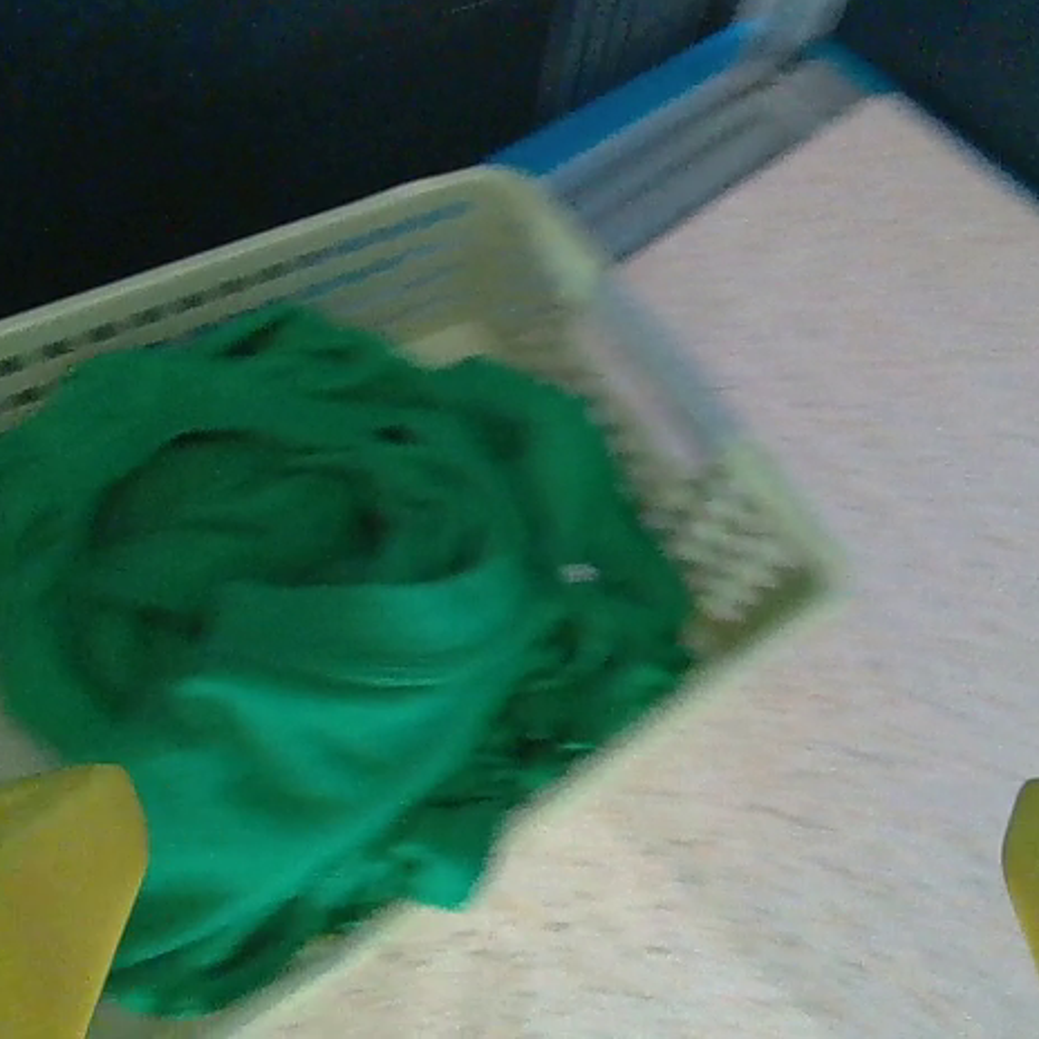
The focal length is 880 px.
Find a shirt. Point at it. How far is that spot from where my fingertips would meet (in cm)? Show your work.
Where the fingertips would meet: at (571, 820), depth ≈ 9.3 cm
Shirt: at (292, 637), depth ≈ 20.9 cm
Ahead = object depth - fingertip depth = 20.9 - 9.3 = 11.6 cm
Right of the fingertips ≈ -6.6 cm
Down from the fingertips ≈ -0.1 cm
Total distance = √(ahead² + right² + down²) = √(11.6² + (-6.6)² + (-0.1)²) = 13.3 cm
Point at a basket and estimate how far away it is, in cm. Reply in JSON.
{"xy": [404, 222], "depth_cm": 32.8}
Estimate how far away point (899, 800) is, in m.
0.333
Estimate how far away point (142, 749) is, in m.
0.193
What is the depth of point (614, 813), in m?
0.310
